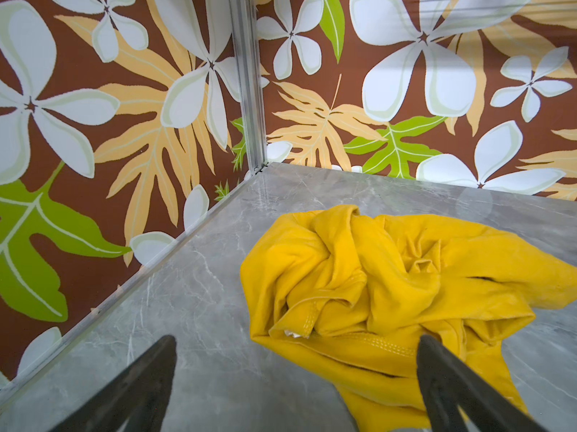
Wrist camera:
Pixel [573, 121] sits 14.4 in from the camera.
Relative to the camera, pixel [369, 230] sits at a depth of 7.7 in.
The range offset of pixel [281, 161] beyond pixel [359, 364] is 17.7 in.
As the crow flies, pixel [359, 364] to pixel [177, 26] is 17.5 in.
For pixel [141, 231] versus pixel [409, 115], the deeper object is pixel [409, 115].
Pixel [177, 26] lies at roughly 13.8 in from the camera.
